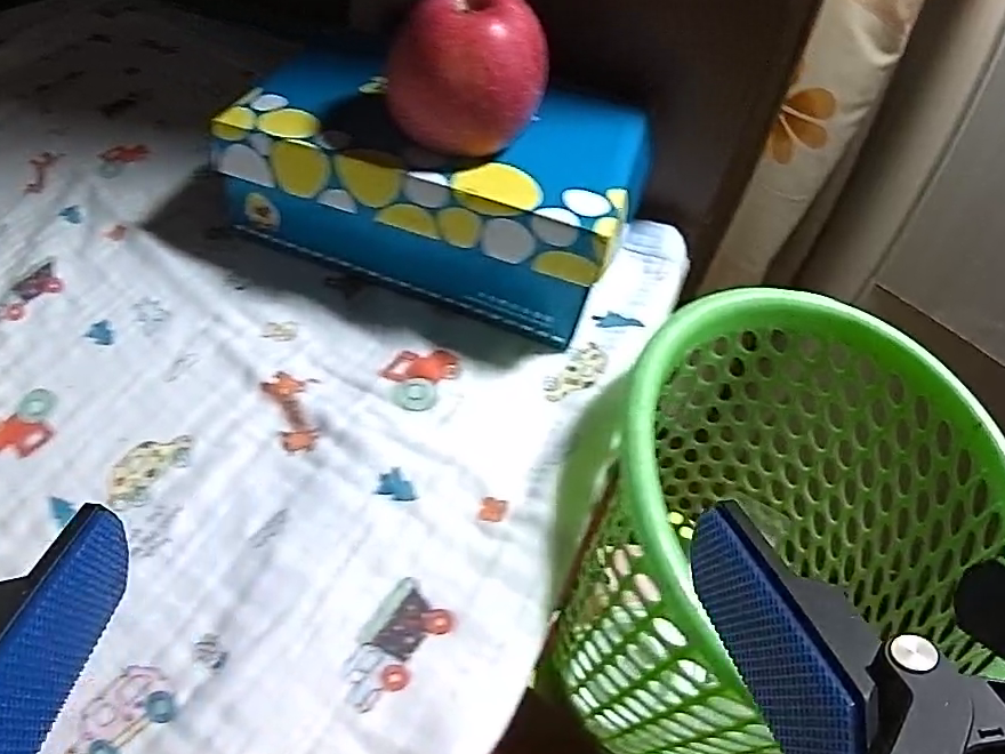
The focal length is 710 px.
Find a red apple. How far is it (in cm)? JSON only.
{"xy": [465, 63], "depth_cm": 31.3}
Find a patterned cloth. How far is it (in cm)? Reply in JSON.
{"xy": [2, 311], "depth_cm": 36.1}
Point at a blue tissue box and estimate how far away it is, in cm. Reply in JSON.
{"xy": [509, 239], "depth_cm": 33.9}
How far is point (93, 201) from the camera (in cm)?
44.3
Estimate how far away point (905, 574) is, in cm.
34.4
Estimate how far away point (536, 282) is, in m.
0.357
